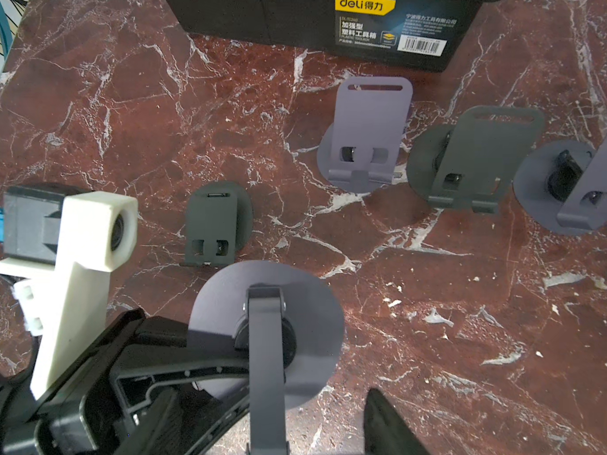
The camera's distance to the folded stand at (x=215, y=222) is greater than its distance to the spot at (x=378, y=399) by 8.8 in.
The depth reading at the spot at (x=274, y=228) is 13.1 in.
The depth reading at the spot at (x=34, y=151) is 15.0 in.
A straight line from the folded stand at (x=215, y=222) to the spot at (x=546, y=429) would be 13.7 in long.
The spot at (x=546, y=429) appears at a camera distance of 10.9 in.
